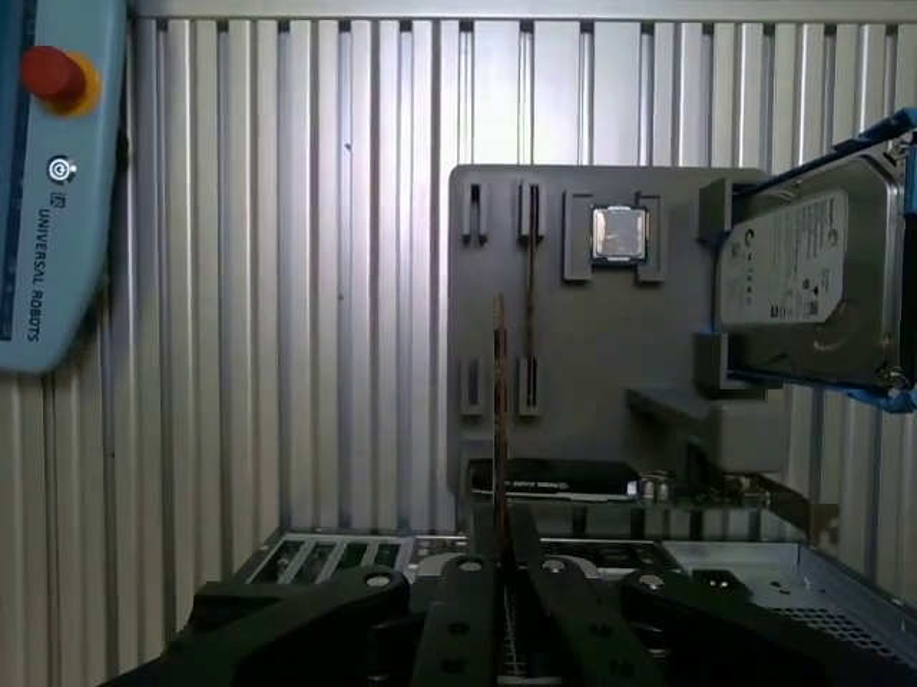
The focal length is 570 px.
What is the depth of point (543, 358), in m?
0.366
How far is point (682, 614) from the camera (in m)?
0.103
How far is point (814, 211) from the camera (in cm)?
26.4
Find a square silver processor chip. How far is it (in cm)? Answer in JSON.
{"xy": [619, 225], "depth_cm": 35.0}
